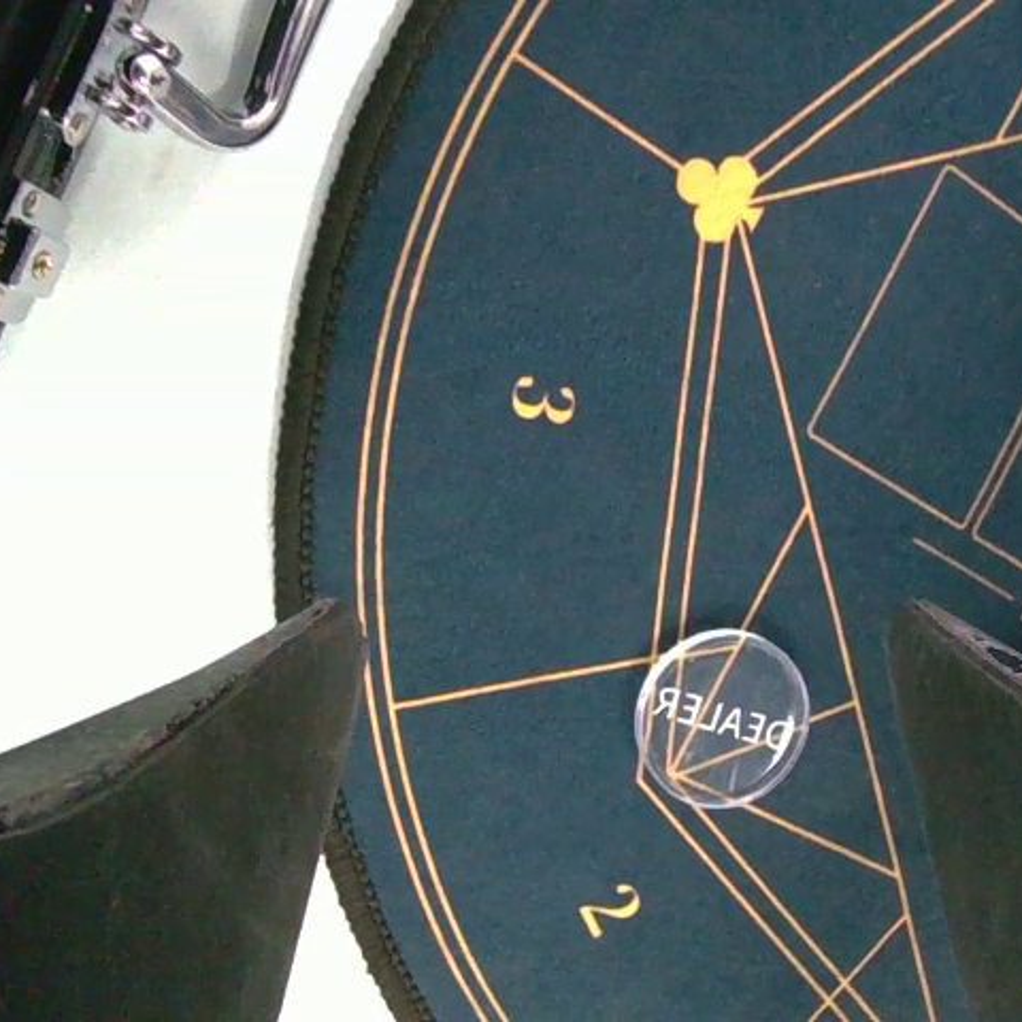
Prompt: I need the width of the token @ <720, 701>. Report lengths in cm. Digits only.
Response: 5.1

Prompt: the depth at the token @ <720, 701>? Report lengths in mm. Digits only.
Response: 257

